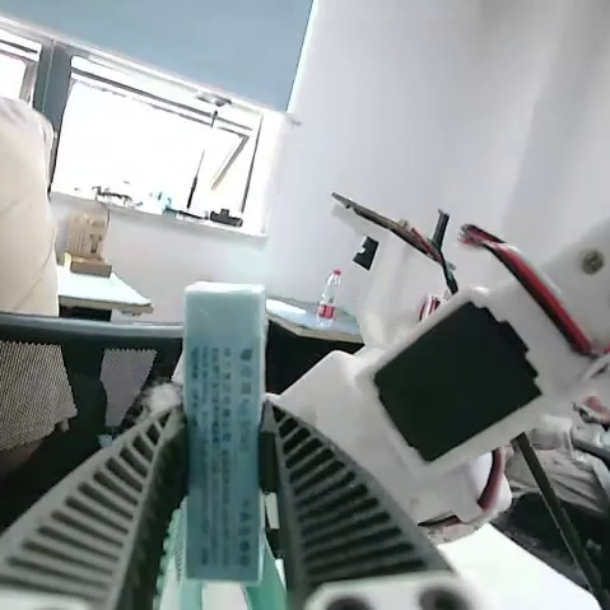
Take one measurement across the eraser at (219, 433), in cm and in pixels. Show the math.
Physical span ≈ 1.6 cm
Endpoints: (187, 433), (257, 434)
Span in the image = sqrt((257 - 187)^2 + (434 - 433)^2) = 70 px
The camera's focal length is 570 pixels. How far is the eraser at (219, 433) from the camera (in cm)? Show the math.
Distance = focal length * physical span / span in the image = 570 * 1.6 / 70 = 13.0 cm
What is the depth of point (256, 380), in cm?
12.7
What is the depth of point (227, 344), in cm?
12.7
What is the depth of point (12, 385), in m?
0.607
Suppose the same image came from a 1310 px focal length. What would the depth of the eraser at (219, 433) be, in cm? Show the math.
Distance = focal length * physical span / span in the image = 1310 * 1.6 / 70 = 29.9 cm
